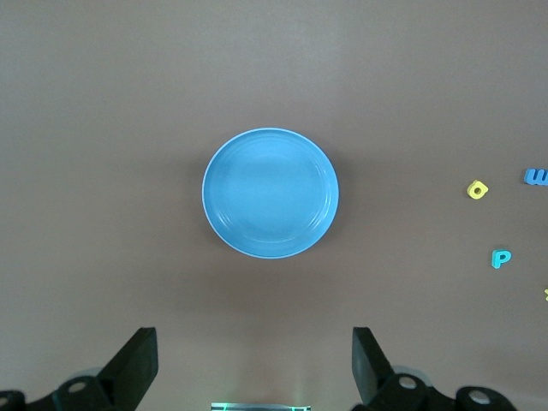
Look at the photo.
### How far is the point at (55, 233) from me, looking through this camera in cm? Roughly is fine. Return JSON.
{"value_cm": 52}

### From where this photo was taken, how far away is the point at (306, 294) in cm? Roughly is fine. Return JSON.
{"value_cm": 56}

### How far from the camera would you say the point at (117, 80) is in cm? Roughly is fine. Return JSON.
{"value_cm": 45}

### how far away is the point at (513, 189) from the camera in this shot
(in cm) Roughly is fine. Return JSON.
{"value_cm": 50}

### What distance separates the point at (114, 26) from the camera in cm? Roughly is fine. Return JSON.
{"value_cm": 43}

